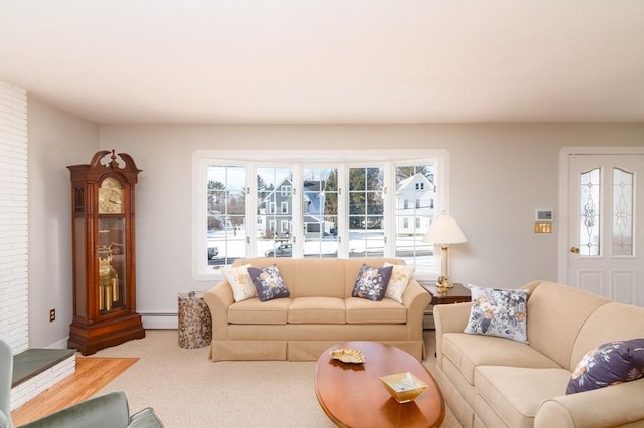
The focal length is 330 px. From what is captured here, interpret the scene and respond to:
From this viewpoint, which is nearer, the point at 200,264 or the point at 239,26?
the point at 239,26

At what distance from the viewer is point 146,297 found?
4.12 metres

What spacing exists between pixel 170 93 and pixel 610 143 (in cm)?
502

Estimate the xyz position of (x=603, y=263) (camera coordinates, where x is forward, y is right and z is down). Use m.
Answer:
(4.05, 3.43, 0.61)

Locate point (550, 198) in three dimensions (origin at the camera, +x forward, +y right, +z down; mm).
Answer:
(4062, 2802, -191)

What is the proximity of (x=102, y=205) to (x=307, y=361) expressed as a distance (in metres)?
2.69

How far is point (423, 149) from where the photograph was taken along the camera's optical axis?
4133 mm

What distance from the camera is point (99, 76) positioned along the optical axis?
2717 mm

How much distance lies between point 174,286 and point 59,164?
1.82 metres

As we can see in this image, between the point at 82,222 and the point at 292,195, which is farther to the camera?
the point at 292,195

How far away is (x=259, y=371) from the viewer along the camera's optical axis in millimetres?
2967

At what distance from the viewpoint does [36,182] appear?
321 centimetres

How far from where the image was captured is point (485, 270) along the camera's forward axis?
4.10m

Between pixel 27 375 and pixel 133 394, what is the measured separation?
768 millimetres

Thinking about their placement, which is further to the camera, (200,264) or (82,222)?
(200,264)

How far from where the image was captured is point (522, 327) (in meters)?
2.46

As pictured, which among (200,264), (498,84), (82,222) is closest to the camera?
(498,84)

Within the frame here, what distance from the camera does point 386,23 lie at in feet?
6.35

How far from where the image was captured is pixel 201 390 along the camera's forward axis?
8.69 ft

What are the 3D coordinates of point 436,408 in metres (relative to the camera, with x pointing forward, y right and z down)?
(1.69, 0.58, 0.99)

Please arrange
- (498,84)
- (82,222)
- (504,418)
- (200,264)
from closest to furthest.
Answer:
1. (504,418)
2. (498,84)
3. (82,222)
4. (200,264)

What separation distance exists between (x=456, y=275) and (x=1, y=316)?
4.56 meters

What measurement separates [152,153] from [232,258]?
1.66 m
